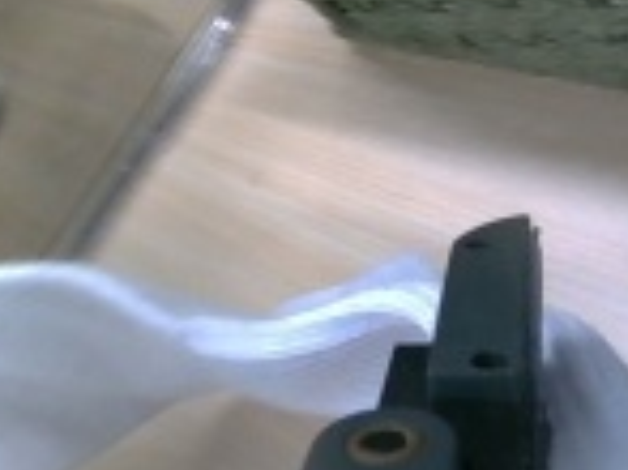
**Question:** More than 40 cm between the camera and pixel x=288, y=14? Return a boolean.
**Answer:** False

